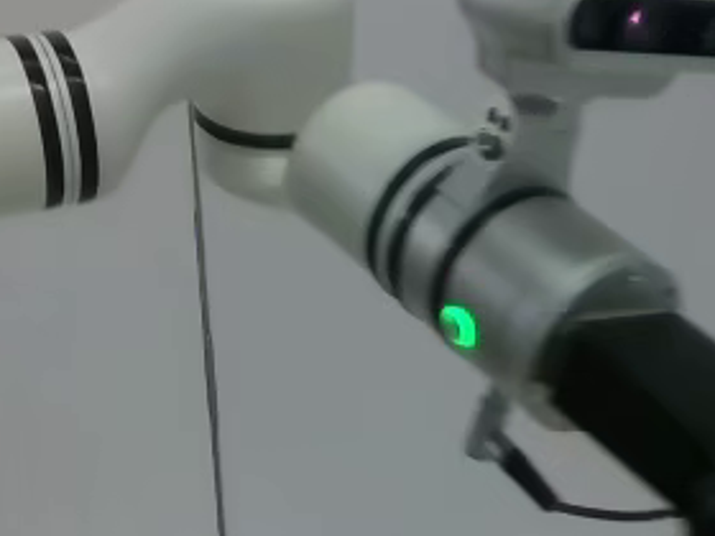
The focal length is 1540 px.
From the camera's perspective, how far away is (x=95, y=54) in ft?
1.733

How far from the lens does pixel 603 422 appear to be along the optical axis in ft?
1.499

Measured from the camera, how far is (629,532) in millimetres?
941

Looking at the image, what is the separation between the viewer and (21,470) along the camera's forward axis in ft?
2.781

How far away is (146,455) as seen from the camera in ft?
2.833

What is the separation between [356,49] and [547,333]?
424mm

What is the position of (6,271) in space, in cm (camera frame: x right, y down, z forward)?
(-18.6, 0.3, 83.5)

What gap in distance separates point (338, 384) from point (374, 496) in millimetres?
72

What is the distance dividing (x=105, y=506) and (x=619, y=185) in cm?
35.0

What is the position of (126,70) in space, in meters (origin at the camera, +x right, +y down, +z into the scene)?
(-0.077, -0.066, 0.531)

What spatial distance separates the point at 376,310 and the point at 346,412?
0.203 feet

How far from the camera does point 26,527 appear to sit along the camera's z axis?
85.1cm

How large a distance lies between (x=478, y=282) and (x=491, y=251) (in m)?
0.010

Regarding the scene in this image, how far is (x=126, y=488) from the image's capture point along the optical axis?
863mm

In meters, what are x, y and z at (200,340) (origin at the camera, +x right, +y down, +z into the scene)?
(-0.087, 0.041, 0.864)

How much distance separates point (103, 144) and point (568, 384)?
17.7 cm

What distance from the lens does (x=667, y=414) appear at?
43.6 cm

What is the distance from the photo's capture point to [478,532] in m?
0.916
